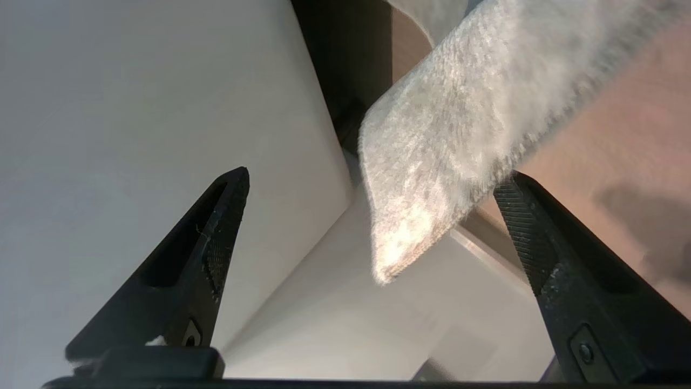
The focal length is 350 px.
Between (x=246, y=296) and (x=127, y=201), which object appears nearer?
(x=127, y=201)

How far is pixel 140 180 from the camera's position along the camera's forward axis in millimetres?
282

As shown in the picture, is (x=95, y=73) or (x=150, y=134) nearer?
(x=95, y=73)

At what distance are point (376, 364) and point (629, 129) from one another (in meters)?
0.569

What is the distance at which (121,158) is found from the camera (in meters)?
0.256

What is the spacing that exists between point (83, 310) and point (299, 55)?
319mm

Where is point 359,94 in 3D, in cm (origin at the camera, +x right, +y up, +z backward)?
(2.4, 21.2, -72.0)

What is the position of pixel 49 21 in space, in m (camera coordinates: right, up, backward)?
(-0.152, 0.090, -0.176)

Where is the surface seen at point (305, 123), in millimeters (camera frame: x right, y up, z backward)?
(-52, 88, -418)

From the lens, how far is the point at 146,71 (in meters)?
0.229

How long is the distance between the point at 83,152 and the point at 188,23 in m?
0.112

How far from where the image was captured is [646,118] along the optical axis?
30.3cm

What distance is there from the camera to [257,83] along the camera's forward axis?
31.5cm

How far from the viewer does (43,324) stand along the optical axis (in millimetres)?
303

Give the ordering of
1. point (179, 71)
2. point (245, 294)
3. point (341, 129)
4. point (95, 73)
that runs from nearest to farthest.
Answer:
1. point (95, 73)
2. point (179, 71)
3. point (245, 294)
4. point (341, 129)

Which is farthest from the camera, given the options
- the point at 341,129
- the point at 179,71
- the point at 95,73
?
the point at 341,129

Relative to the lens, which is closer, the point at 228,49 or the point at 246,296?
the point at 228,49

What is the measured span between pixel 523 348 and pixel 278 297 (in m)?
0.495

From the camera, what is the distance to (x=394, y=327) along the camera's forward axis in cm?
69.7

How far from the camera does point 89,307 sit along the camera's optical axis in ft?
1.096

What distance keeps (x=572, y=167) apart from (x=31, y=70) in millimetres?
509

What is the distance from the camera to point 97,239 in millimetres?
288

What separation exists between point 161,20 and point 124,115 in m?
0.069
